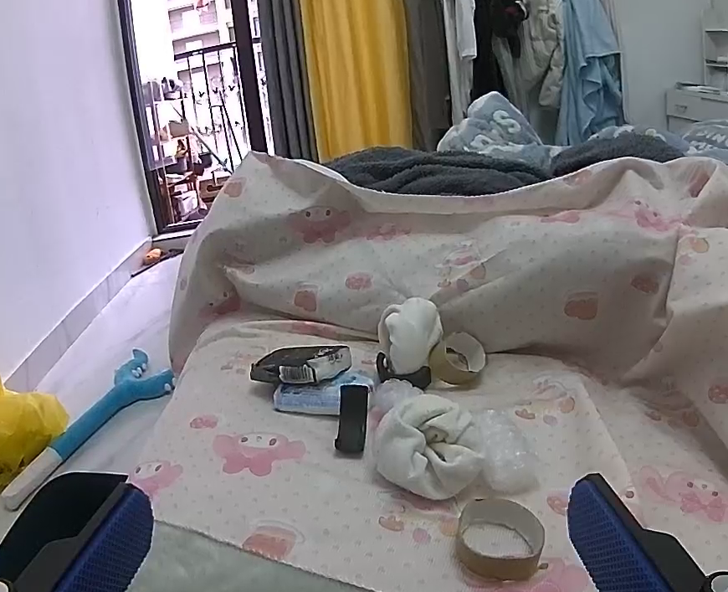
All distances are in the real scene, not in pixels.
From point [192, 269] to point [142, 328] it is 122 cm.
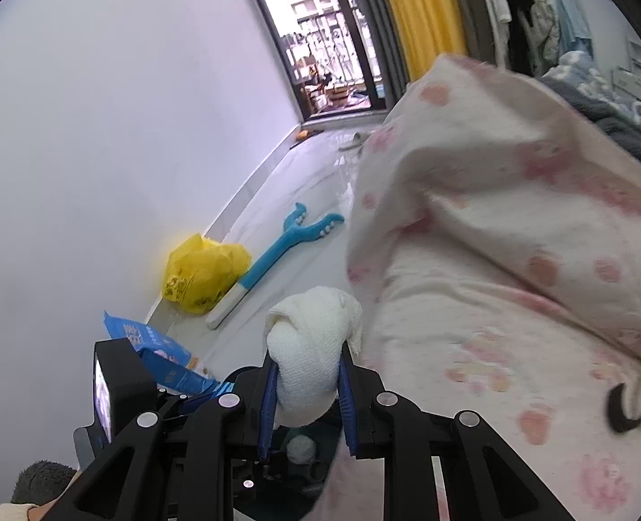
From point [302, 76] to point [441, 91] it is 233 cm.
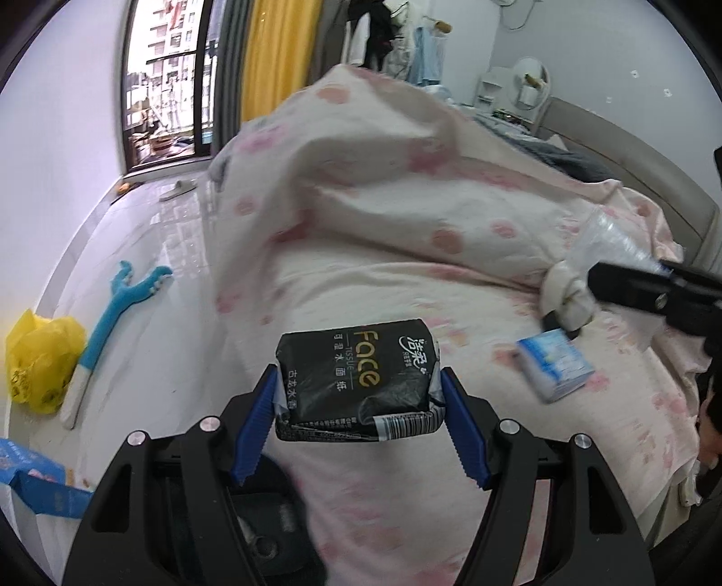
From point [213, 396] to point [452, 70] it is 273 cm.
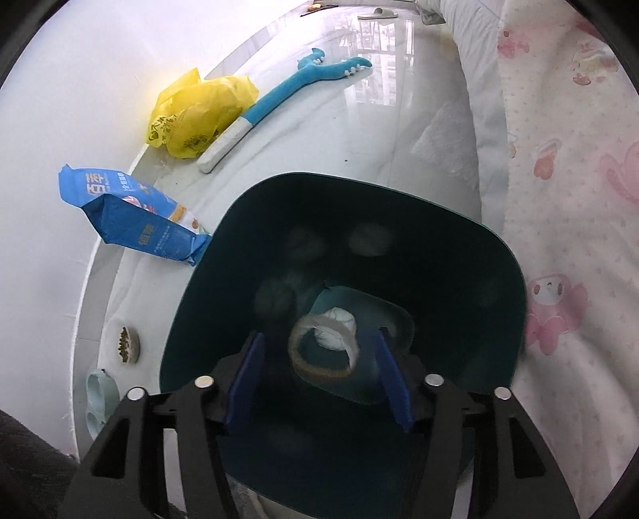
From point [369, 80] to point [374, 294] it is 66 cm.
